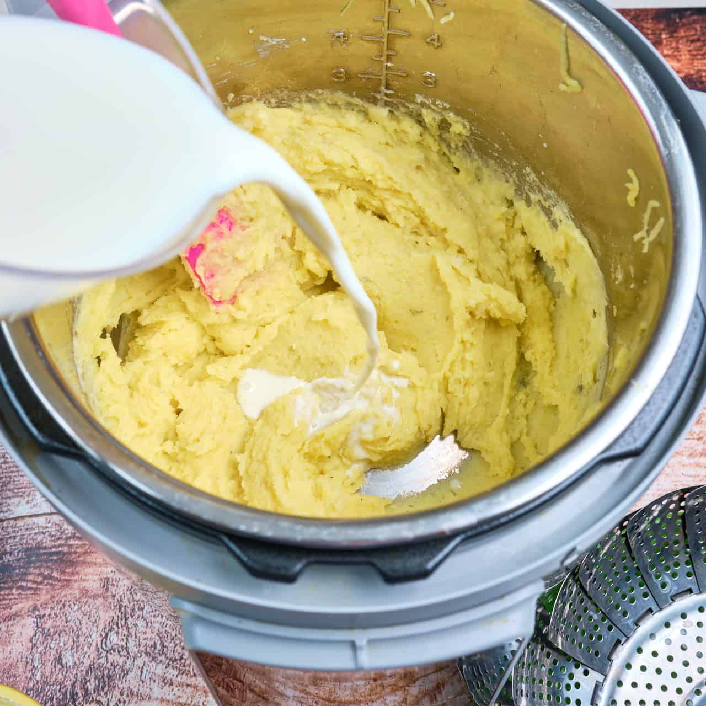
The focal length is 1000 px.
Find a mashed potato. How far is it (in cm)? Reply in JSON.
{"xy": [294, 321], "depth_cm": 40.7}
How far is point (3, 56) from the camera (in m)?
0.294
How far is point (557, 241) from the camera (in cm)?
38.3
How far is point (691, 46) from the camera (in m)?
0.447
